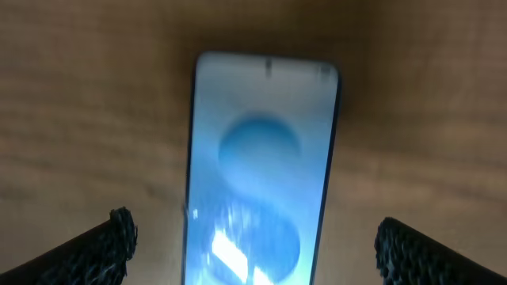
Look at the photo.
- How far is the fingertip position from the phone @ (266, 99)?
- 6.5 cm
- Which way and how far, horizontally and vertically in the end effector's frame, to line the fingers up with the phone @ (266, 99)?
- 0.6 cm right; 3.5 cm up
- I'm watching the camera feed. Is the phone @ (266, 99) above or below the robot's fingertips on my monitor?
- above
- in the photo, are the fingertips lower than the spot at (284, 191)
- yes
